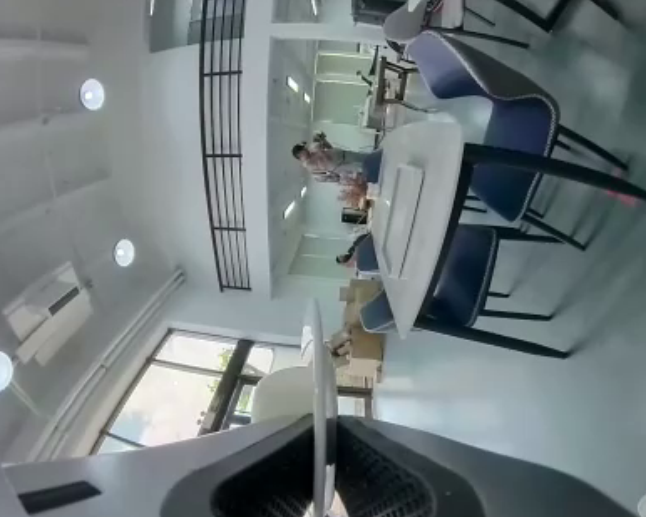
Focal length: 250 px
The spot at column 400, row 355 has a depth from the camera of 3.0m.
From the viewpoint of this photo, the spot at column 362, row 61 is 5.9m away.
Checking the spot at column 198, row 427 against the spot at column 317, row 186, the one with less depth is the spot at column 198, row 427.
